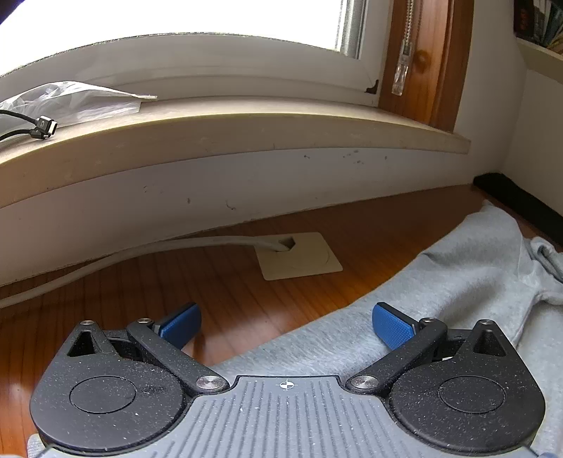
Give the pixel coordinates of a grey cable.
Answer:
(140,252)

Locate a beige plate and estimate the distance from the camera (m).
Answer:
[299, 255], 0.230 m

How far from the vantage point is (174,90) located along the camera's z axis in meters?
0.228

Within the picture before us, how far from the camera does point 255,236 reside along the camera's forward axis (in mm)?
222

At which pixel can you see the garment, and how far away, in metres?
[439, 288], 0.182 metres

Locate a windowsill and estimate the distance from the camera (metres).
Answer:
(246, 130), 0.166 metres

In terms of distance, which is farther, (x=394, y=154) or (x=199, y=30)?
(x=394, y=154)

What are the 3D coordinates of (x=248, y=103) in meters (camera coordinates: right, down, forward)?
(-0.033, -0.121, 0.208)

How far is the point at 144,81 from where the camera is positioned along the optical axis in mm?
205

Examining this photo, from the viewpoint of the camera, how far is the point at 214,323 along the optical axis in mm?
162

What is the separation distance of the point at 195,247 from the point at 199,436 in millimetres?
190

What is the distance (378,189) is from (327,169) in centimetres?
10.5

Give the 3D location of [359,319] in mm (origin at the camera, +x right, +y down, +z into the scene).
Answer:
(47, 51, 160)

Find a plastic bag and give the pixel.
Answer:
(70,98)

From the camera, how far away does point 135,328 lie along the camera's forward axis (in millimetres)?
86

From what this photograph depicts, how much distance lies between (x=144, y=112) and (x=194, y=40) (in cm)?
12.6

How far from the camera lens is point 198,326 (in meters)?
0.136

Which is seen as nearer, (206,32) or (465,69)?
(206,32)

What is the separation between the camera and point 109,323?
14.3 centimetres

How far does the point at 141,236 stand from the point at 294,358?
162 mm

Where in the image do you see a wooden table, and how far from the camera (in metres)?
(358,258), 0.236 metres

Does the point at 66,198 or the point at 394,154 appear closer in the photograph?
the point at 66,198

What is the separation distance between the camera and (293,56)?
0.272 m
